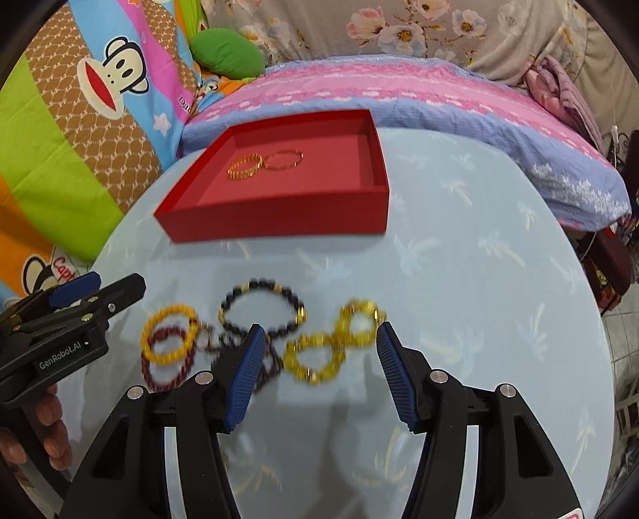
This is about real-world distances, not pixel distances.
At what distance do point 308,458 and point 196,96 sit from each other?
81.8 centimetres

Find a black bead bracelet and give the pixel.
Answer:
(262, 308)

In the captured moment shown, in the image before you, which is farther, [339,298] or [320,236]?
[320,236]

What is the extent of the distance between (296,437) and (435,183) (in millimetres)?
290

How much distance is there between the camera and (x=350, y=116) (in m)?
0.336

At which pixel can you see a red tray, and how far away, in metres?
[280, 228], 0.224 metres

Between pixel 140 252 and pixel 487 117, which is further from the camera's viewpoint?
pixel 487 117

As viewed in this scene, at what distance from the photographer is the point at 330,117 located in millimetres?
341

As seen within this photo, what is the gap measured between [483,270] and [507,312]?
0.044 metres

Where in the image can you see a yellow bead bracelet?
(170, 335)

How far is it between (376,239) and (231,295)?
13.7 cm

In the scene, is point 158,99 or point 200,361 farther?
point 158,99

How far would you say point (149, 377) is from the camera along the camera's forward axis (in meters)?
0.161

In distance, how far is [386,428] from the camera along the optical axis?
0.419ft

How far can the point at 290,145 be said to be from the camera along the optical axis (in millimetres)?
365

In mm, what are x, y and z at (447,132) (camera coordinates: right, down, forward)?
(242, -260, 374)

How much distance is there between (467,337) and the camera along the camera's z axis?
0.154 m

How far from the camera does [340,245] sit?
0.221 meters

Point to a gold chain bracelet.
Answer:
(336, 347)

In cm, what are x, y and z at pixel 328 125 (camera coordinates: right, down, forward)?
(1.2, -23.1, 35.2)

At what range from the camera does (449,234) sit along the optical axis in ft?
0.697
